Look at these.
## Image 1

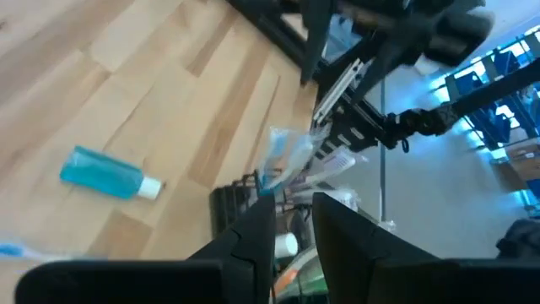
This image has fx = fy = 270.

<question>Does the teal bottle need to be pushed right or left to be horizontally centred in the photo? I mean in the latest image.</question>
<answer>right</answer>
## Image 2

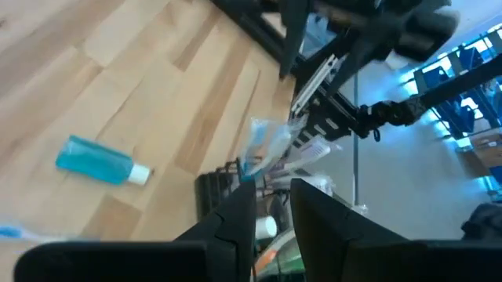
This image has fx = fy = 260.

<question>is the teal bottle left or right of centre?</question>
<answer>left</answer>
